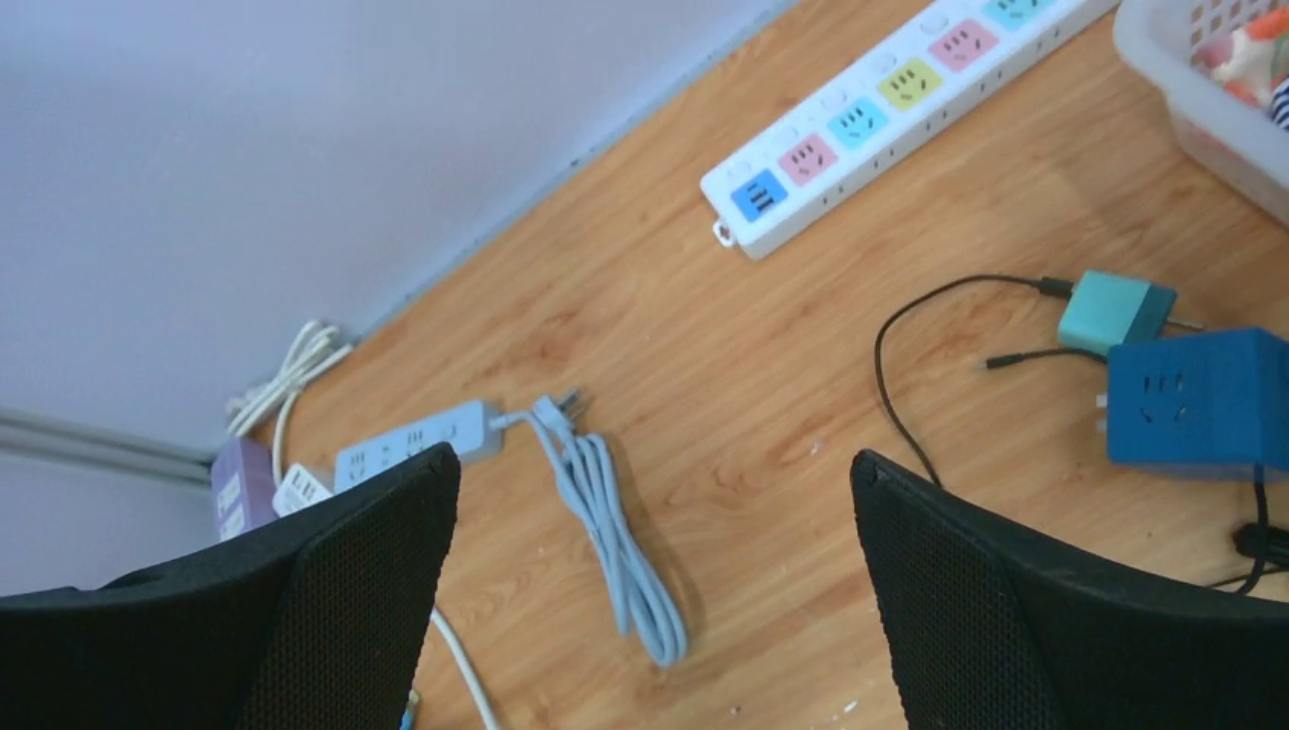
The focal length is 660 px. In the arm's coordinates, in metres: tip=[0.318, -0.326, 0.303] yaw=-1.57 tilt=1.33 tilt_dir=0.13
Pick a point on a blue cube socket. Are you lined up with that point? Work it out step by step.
Blue cube socket: pixel (759, 193)
Spot straight below the gripper: (882, 586)
Offset right in the picture ≈ -0.048 m
Offset up in the picture ≈ 0.272 m
Picture right, in the arm's axes = (cos(yaw), sin(yaw)) = (cos(-1.57), sin(-1.57)) = (0.001, -1.000)
Picture up, in the arm's axes = (-sin(yaw), cos(yaw)) = (1.000, 0.001)
Move = offset right · picture right + offset up · picture up = -0.048 · (0.001, -1.000) + 0.272 · (1.000, 0.001) = (0.272, 0.048) m
New position = tip + move = (0.318, -0.326) + (0.272, 0.048) = (0.590, -0.278) m
Distance to move = √(0.272² + 0.048²) = 0.276 m
Lined up (within 0.02 m)? 0.276 ≥ 0.02, so no
